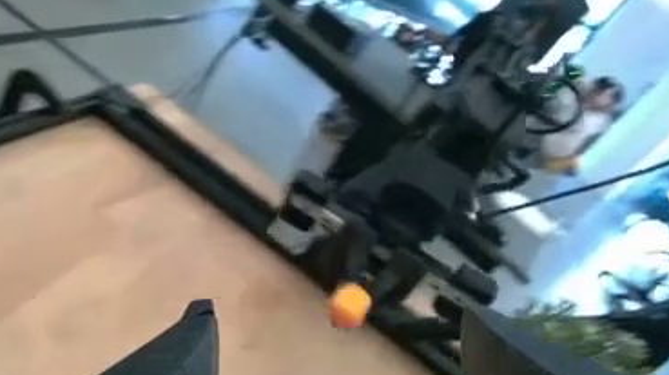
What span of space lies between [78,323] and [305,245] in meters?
0.343

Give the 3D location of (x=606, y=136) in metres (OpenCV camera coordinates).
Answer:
(2.277, -0.417, 5.188)

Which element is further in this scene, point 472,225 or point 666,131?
point 666,131

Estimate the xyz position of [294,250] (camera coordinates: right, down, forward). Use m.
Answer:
(-0.054, 0.084, 0.764)

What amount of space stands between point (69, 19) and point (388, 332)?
289.8cm

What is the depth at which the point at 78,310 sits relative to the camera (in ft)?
1.618

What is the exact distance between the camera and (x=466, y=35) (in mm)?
748

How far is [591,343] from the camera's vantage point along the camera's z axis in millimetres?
597

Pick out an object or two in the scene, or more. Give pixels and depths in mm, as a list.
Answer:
- gripped fruit (349,308): 416 mm

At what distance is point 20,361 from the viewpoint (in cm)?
42.2

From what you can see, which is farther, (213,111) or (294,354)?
(213,111)

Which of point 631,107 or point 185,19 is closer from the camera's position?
point 185,19

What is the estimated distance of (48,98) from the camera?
67.4cm

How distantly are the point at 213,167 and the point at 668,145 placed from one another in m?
5.133

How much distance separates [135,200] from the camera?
667 millimetres

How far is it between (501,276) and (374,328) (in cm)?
42.0

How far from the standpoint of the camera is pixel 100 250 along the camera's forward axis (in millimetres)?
568

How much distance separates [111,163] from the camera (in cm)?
69.7
